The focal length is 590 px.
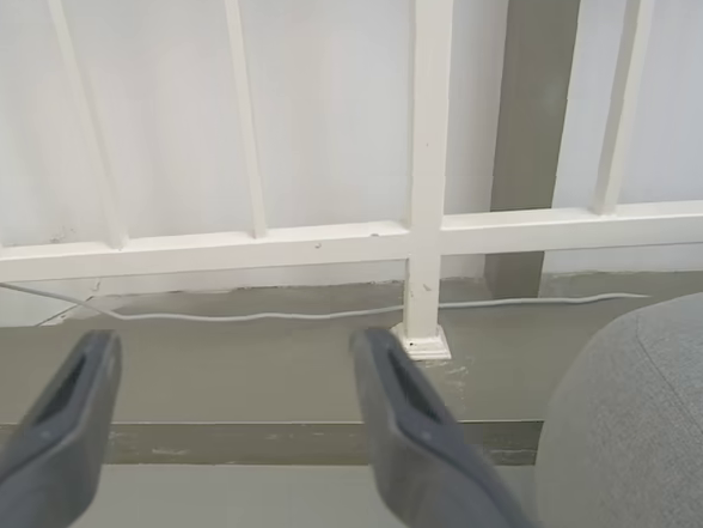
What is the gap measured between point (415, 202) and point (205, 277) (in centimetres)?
43.2

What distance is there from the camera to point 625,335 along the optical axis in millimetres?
449

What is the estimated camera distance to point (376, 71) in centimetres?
89.4

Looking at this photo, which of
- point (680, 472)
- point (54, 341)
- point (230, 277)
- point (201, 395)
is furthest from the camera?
point (230, 277)

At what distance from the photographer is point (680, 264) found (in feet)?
3.255

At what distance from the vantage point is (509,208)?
0.938 metres

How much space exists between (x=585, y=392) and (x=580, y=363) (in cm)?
3.7

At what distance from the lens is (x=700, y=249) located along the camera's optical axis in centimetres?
98.1

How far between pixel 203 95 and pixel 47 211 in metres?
0.342

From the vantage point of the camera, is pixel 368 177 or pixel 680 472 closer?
pixel 680 472

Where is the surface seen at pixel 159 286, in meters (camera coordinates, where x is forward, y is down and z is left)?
(0.996, 0.040, 0.334)

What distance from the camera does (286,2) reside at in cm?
84.3

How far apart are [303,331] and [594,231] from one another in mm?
385

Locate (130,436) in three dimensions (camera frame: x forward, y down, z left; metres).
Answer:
(0.700, 0.221, 0.276)

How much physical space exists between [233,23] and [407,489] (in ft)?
2.029

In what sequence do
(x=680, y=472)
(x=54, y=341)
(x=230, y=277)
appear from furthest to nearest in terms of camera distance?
(x=230, y=277), (x=54, y=341), (x=680, y=472)

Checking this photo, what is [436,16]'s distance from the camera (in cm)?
63.1

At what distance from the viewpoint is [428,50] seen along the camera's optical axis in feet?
2.118

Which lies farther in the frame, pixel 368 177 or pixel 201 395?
pixel 368 177

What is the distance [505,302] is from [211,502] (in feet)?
1.673

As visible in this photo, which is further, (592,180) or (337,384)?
(592,180)

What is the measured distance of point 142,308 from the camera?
3.119 ft

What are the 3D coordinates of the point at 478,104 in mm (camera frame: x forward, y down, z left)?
(941, -232, -181)
